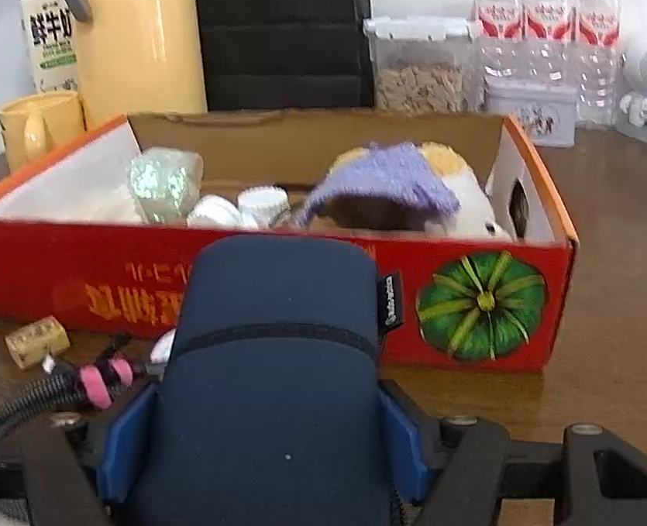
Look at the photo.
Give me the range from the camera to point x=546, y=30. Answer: Estimated at 24.3 inches.
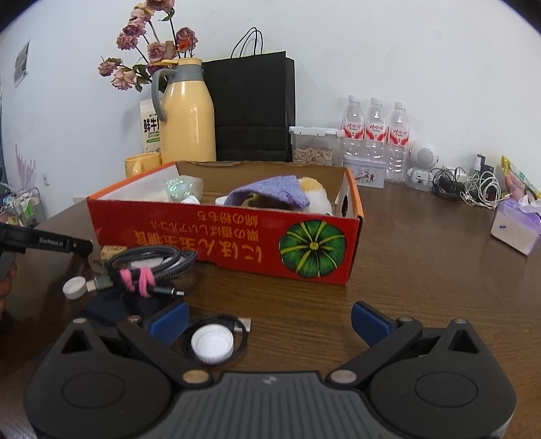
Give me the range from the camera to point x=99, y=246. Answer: Estimated at 11.6 inches.
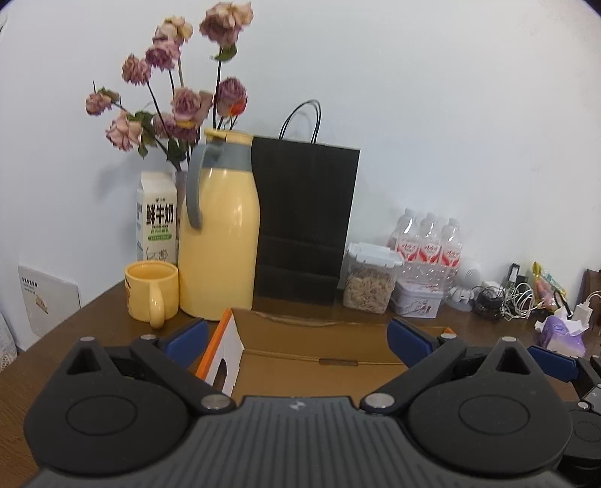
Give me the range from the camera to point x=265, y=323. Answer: Estimated at 14.6 inches.
